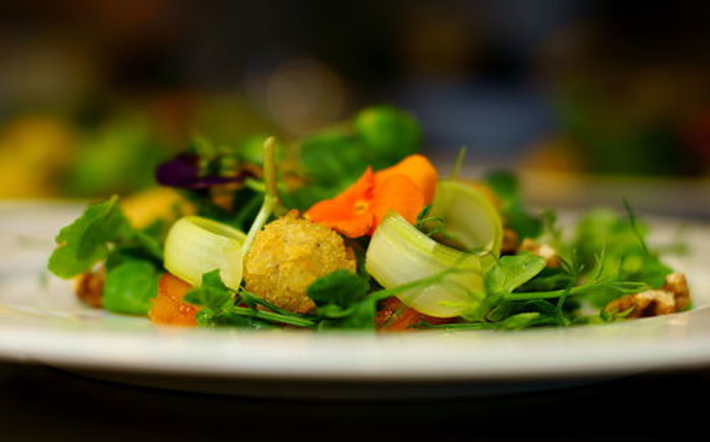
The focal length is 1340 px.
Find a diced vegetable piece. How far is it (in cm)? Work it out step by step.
Pixel: (172, 303)
Edge pixels: (165, 273), (179, 324)
Size in pixels = sqrt((179 - 165)^2 + (324 - 273)^2) = 53 px
Actual size ≈ 1.5 cm
Distance = focal length * actual size / size in pixels = 1340 * 1.5 / 53 = 37.9 cm
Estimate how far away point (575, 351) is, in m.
0.28
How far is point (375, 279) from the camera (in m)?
0.36
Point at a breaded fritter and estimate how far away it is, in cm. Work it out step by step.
Pixel: (293, 260)
Edge pixels: (246, 284), (341, 238)
Size in pixels = sqrt((341 - 246)^2 + (284 - 238)^2) = 106 px
Actual size ≈ 2.8 cm
Distance = focal length * actual size / size in pixels = 1340 * 2.8 / 106 = 35.4 cm
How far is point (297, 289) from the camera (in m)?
0.36
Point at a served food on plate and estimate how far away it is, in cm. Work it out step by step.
Pixel: (355, 243)
Edge pixels: (60, 232), (685, 277)
Size in pixels = sqrt((685 - 60)^2 + (277 - 232)^2) = 627 px
Actual size ≈ 17.9 cm
Distance = focal length * actual size / size in pixels = 1340 * 17.9 / 627 = 38.3 cm
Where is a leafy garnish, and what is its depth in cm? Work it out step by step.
Pixel: (90, 239)
Edge pixels: (50, 270), (121, 212)
Size in pixels = sqrt((121 - 50)^2 + (270 - 212)^2) = 92 px
Actual size ≈ 2.8 cm
Distance = focal length * actual size / size in pixels = 1340 * 2.8 / 92 = 40.8 cm
